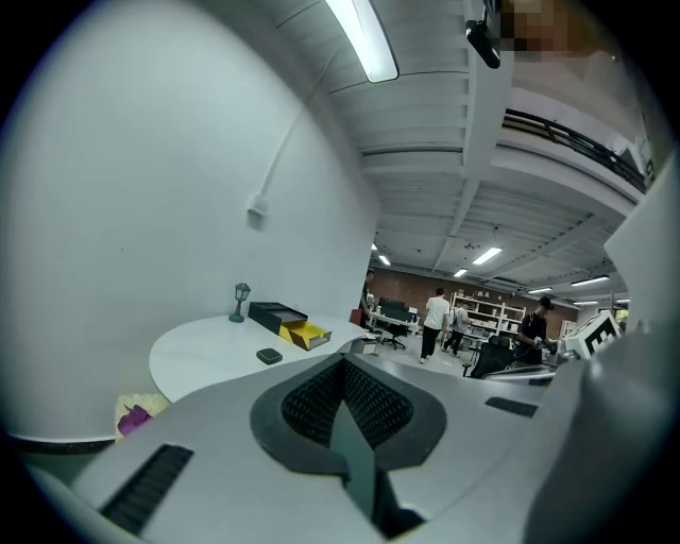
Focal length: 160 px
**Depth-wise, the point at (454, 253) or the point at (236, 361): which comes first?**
The point at (236, 361)

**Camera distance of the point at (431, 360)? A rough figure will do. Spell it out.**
Three hundred thirty-seven centimetres

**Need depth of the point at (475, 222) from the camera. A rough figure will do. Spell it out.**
Two hundred thirty-two centimetres

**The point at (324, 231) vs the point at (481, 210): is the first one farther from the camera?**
No

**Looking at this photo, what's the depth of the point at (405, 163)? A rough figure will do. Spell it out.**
One hundred forty-eight centimetres

